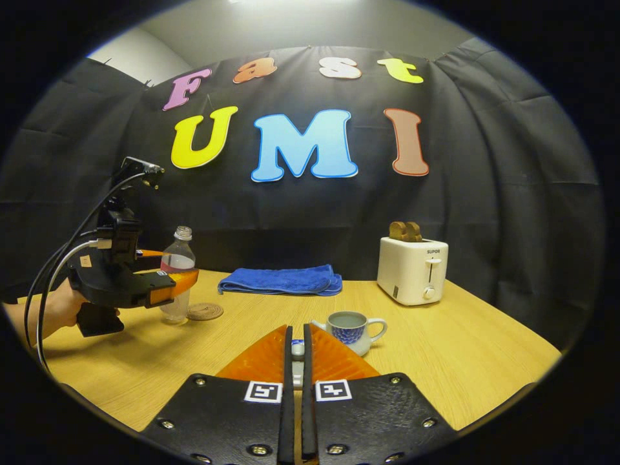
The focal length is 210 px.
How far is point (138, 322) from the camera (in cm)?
29.6
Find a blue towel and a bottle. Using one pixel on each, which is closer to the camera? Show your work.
Blue towel: pixel (316, 279), depth ≈ 57.0 cm
Bottle: pixel (178, 259), depth ≈ 29.6 cm
Compare the depths: 29.6 < 57.0
Answer: bottle
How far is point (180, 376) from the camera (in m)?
0.18
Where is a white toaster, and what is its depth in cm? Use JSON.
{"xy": [411, 260], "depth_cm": 40.0}
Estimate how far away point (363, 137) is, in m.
0.61
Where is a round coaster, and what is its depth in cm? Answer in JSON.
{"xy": [204, 312], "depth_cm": 38.9}
